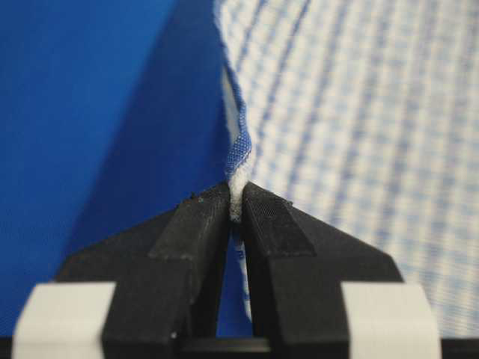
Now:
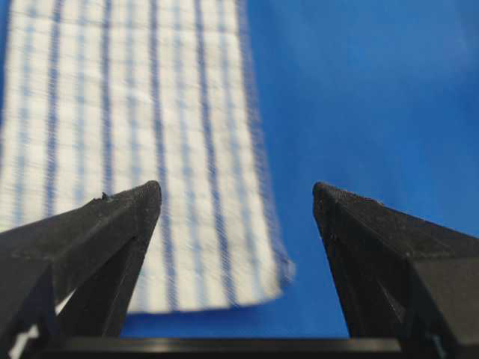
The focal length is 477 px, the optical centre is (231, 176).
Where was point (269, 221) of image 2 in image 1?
out of view
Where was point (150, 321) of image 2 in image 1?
out of view
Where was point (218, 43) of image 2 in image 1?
out of view
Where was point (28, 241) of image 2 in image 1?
on the gripper
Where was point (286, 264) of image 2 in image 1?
out of view
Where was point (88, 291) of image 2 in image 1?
on the gripper
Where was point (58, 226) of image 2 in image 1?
on the gripper
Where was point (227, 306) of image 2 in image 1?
out of view
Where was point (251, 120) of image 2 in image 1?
out of view
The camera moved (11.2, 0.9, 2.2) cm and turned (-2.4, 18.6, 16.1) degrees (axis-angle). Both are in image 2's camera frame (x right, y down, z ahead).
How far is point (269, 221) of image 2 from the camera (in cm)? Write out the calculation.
Same point in image 1: out of view, so can't triangulate
Estimated depth ≈ 24.7 cm
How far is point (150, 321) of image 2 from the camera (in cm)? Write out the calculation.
Same point in image 1: out of view, so can't triangulate
Estimated depth ≈ 21.6 cm
